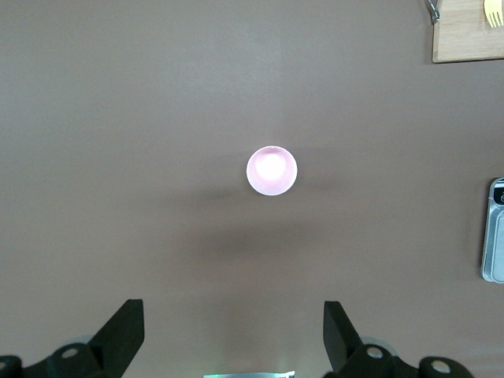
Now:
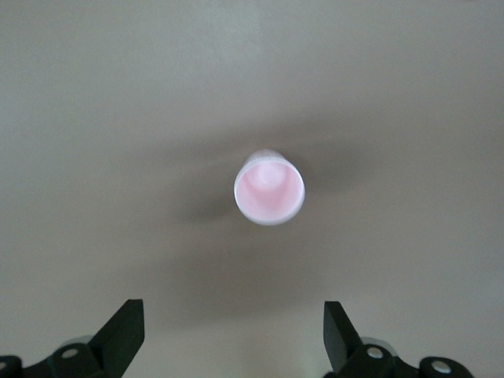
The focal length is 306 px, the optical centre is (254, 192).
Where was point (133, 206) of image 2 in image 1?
[165, 176]
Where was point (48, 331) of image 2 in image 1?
[73, 273]
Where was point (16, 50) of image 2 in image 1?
[109, 51]
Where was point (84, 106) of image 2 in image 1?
[146, 96]
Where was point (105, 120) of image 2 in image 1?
[159, 107]
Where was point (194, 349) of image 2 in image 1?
[189, 308]
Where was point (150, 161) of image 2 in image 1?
[185, 142]
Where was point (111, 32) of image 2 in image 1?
[177, 48]
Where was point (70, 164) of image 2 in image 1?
[126, 136]
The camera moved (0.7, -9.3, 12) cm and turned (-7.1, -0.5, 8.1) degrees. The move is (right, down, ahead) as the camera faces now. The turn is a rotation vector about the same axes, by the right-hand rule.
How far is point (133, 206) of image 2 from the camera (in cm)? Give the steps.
In image 1: (165, 176)
Lens distortion: small
Without the rotation = (165, 176) rotated by (7.1, 0.5, -8.1) degrees = (163, 150)
Shift in y = 150 - 206 = -56 px
Pixels from centre = 150 - 192 = -42 px
Depth = (focal length * move down - pixels from centre * move ahead) / shift = (306 * (-9.3) - (-42) * 12) / (-56) = (-2845.8 - (-504)) / (-56) = -2341.8 / (-56) = 41.8 cm
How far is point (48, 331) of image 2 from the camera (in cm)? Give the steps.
In image 1: (73, 273)
Lens distortion: small
Without the rotation = (73, 273) rotated by (7.1, 0.5, -8.1) degrees = (92, 257)
Shift in y = 257 - 331 = -74 px
Pixels from centre = 257 - 192 = 65 px
Depth = (focal length * move down - pixels from centre * move ahead) / shift = (306 * (-9.3) - 65 * 12) / (-74) = (-2845.8 - 780) / (-74) = -3625.8 / (-74) = 49.0 cm
